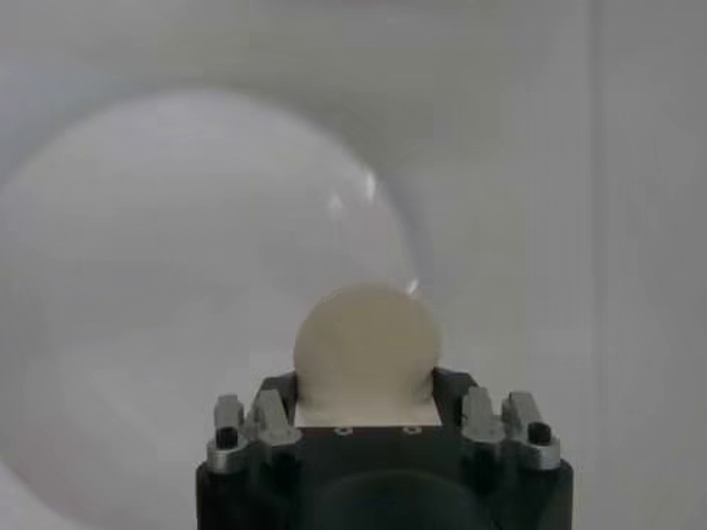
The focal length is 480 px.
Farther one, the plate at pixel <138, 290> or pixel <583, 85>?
Pixel <583, 85> sits farther back.
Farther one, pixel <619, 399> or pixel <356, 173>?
Pixel <619, 399> sits farther back.
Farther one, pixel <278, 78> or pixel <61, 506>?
Pixel <278, 78> sits farther back.
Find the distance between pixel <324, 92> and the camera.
Pixel <324, 92> sits about 38.7 centimetres away.
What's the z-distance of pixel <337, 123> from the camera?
The camera is 39.0 centimetres from pixel <337, 123>.
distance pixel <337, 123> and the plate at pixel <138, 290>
About 20.0 centimetres apart.
